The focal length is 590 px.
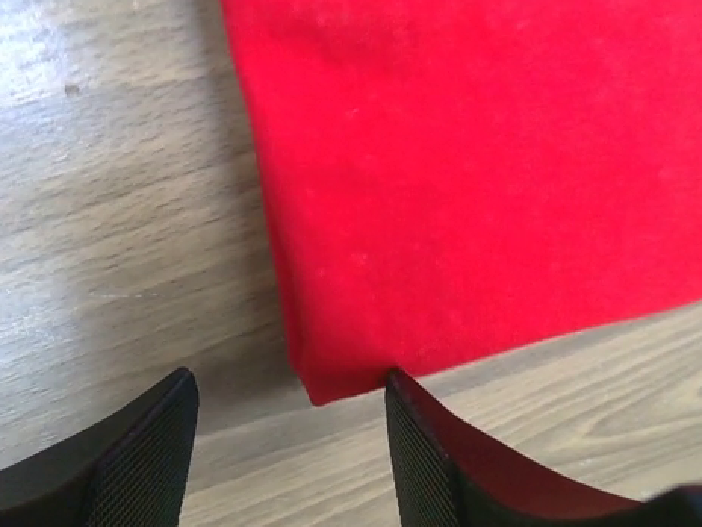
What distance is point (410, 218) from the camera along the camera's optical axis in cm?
14.5

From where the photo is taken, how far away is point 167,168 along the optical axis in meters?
0.133

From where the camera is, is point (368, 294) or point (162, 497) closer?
point (162, 497)

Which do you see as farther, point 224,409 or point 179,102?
point 224,409

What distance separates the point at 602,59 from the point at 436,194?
5.4 centimetres

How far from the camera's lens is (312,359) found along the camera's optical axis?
0.148 metres

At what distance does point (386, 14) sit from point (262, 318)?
0.253 feet

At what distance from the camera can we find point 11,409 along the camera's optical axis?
139 millimetres

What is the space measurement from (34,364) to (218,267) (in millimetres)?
51

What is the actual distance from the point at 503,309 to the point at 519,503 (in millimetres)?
97

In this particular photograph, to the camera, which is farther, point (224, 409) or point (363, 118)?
point (224, 409)

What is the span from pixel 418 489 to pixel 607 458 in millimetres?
133

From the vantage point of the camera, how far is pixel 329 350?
14.7 cm

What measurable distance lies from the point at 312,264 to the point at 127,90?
55mm

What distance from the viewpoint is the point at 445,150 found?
142 millimetres

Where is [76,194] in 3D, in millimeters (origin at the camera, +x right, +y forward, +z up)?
(-61, 129, 15)

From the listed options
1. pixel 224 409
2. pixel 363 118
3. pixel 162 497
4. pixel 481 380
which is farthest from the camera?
pixel 481 380

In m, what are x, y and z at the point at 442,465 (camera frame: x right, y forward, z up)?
(0.014, 0.087, -0.030)

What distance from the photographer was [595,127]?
0.518 ft

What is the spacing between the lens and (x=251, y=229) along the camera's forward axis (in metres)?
0.144

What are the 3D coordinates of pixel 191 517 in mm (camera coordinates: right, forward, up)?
(-47, 166, -74)

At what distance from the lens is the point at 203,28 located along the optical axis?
12.7 centimetres

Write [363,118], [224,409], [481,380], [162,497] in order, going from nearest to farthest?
[162,497] < [363,118] < [224,409] < [481,380]
